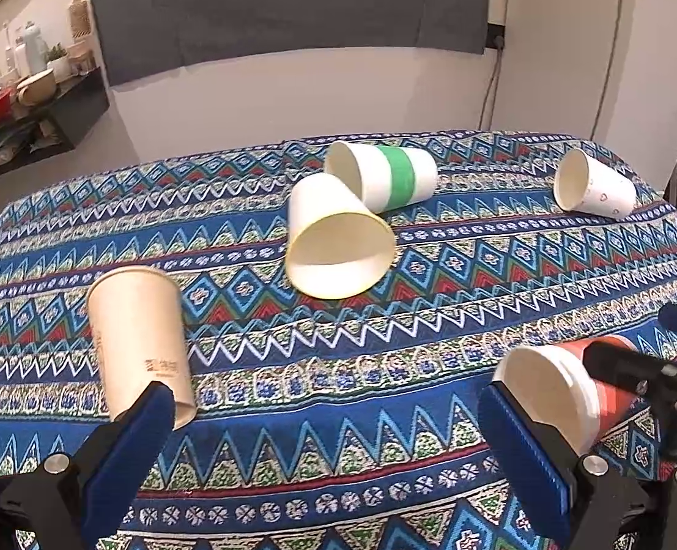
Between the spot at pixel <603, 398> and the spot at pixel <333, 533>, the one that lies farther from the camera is the spot at pixel <333, 533>.
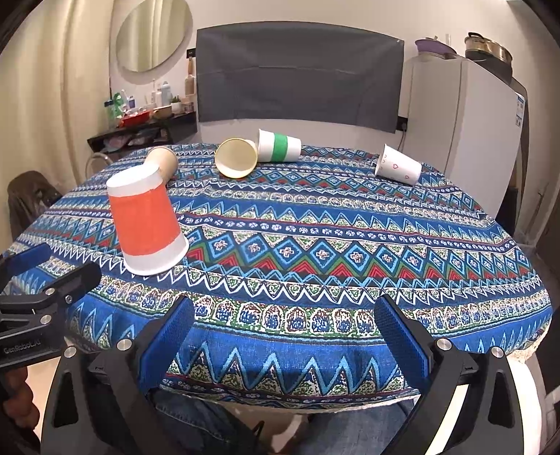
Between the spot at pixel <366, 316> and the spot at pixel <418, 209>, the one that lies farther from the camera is the spot at pixel <418, 209>.
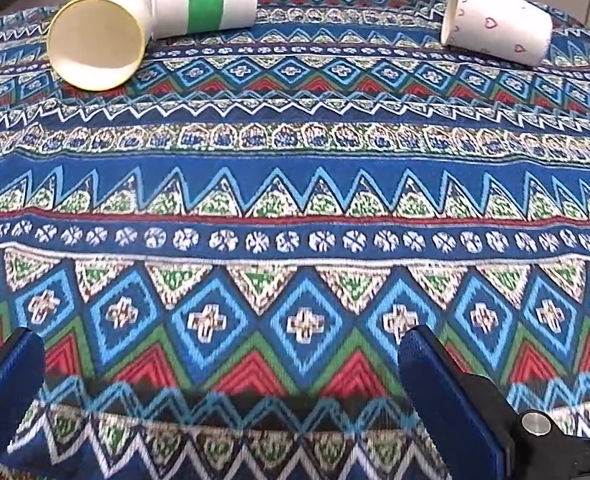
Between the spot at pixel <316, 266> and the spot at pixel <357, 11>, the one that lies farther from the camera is the spot at pixel <357, 11>.
